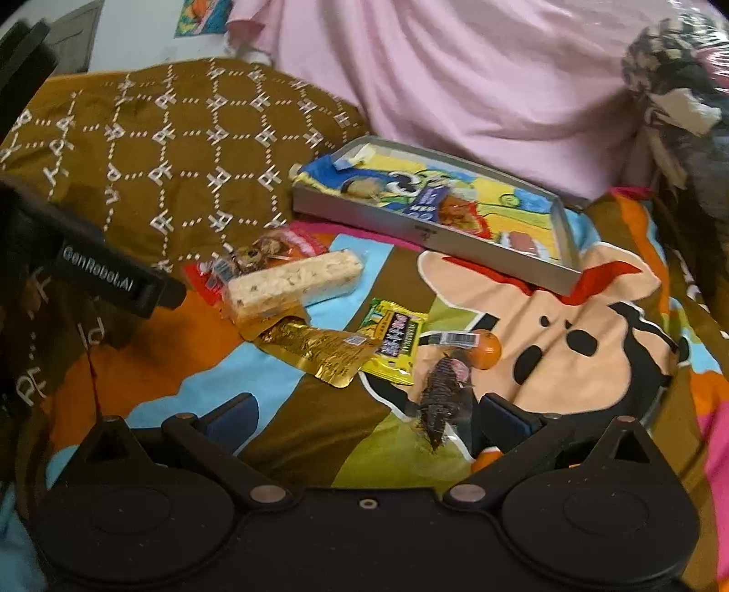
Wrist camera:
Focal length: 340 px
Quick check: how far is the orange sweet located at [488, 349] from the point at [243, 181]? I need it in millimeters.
About 343 mm, straight-line.
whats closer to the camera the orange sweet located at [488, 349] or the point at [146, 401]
The closer one is the point at [146, 401].
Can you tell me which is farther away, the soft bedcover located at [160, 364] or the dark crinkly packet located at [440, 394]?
The dark crinkly packet is deeper.
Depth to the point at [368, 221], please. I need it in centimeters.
That's 36.7 cm.
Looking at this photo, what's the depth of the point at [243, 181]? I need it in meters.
I'd say 0.386 m.
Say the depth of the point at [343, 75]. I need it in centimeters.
I'd say 51.5 cm.
